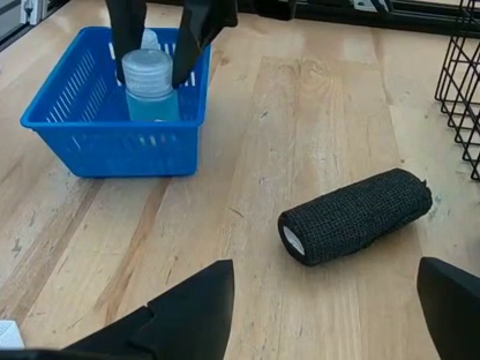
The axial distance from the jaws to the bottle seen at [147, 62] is 160mm.
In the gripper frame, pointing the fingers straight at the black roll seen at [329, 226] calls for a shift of 14mm right and 35mm down.
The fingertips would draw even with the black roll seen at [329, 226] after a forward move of 113mm.
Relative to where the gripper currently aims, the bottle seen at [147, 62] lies 103mm left and 60mm up.
